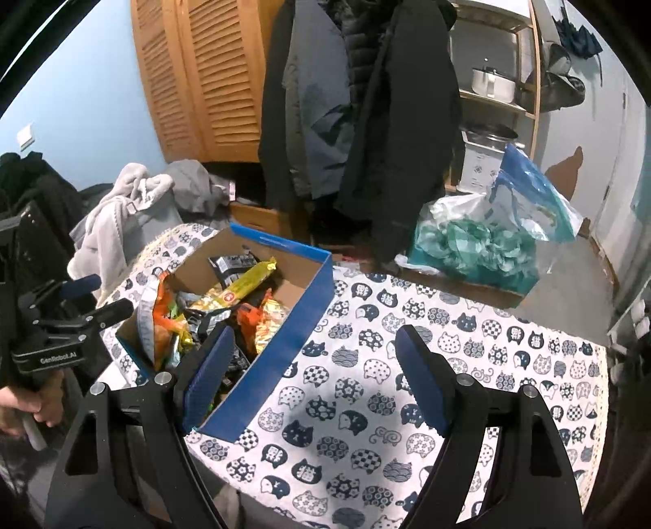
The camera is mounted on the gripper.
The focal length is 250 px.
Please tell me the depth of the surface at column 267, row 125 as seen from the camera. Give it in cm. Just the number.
63.7
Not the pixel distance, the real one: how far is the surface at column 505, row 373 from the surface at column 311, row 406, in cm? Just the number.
32.4
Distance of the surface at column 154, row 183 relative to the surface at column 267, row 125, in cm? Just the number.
37.7
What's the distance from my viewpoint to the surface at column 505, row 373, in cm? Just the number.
29.9
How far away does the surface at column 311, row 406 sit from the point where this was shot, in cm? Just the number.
30.3
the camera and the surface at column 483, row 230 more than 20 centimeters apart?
yes
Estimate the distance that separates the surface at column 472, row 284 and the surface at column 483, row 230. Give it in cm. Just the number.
12.9
